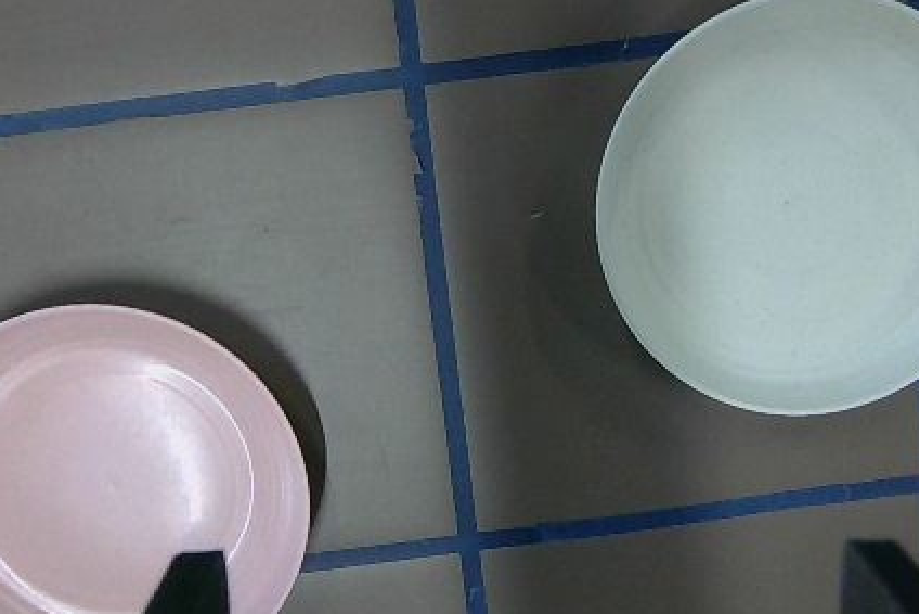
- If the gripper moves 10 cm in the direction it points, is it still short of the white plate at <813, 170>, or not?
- Yes
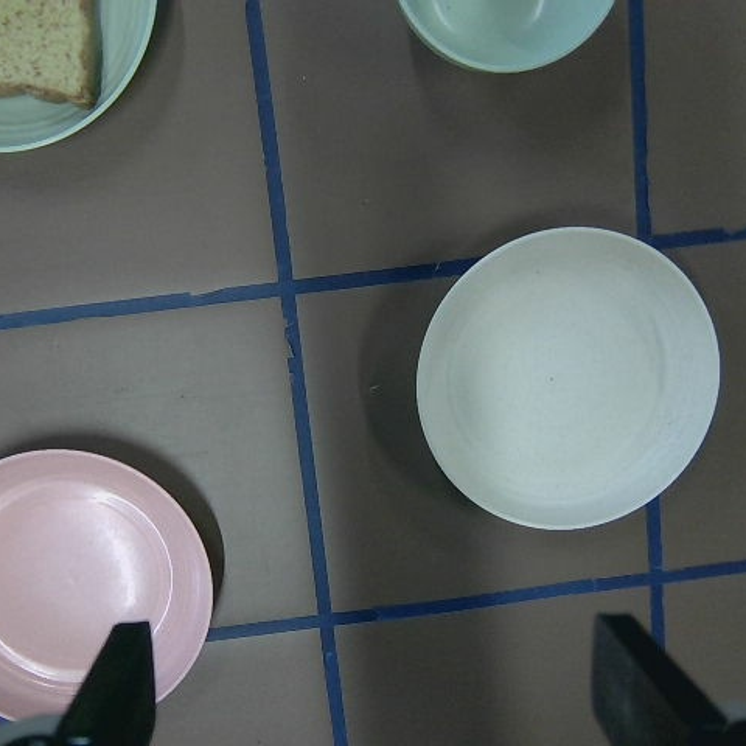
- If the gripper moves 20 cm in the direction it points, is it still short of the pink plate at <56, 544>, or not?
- Yes
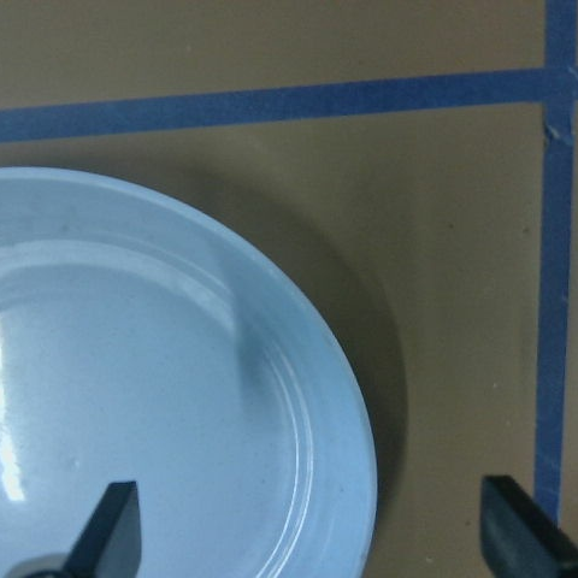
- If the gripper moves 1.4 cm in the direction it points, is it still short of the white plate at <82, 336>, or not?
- Yes
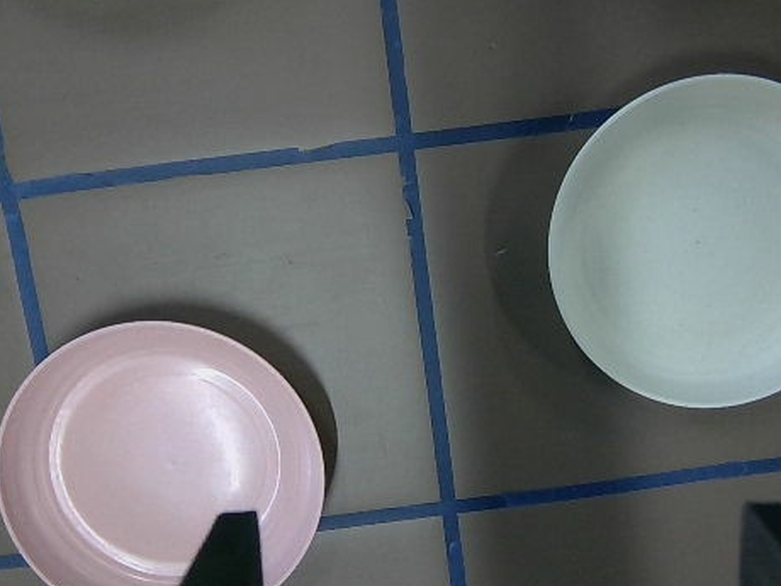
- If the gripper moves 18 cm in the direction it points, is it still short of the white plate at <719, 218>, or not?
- Yes
